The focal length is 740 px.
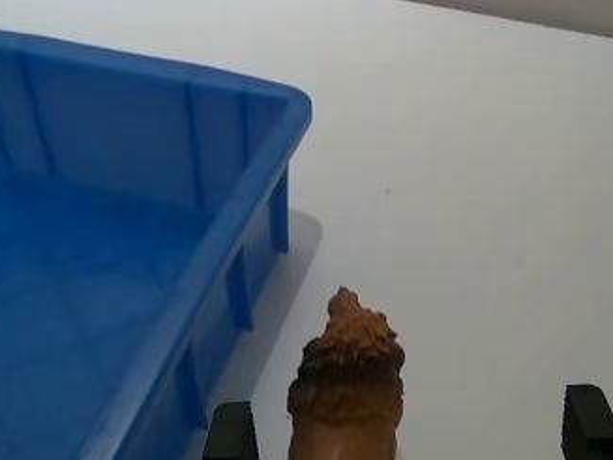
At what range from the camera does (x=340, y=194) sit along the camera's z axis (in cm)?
36.7

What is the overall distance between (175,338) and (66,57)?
0.527 ft

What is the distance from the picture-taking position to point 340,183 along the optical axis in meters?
0.373

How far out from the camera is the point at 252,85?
0.990ft

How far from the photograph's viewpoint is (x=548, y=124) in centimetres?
41.4

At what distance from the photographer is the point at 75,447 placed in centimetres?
25.9

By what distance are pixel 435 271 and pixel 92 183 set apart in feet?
0.539

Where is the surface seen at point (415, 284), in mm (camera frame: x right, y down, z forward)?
(48, 24, 324)

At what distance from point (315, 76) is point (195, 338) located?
243 mm

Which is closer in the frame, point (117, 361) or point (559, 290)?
point (117, 361)

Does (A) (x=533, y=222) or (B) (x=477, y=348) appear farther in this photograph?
(A) (x=533, y=222)

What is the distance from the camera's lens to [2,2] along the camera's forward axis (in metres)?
0.498

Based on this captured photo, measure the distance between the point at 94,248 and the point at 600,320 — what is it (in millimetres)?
221

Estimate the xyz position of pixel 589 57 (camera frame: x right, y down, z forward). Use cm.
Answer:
(18.7, -11.4, 46.9)

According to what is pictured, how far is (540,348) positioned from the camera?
0.975 feet

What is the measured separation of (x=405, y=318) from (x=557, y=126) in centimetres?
17.5

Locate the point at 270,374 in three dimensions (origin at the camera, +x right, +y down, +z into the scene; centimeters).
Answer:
(-1.3, 5.6, 28.8)

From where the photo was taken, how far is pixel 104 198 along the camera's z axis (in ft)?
1.158

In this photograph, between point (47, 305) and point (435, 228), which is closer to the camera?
point (47, 305)

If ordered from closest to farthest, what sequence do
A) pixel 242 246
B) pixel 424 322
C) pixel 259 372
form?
pixel 242 246
pixel 259 372
pixel 424 322

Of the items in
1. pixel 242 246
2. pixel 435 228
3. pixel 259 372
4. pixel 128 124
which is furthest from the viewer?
pixel 435 228

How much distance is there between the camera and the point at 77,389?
0.277 metres

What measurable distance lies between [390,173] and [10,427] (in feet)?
0.686
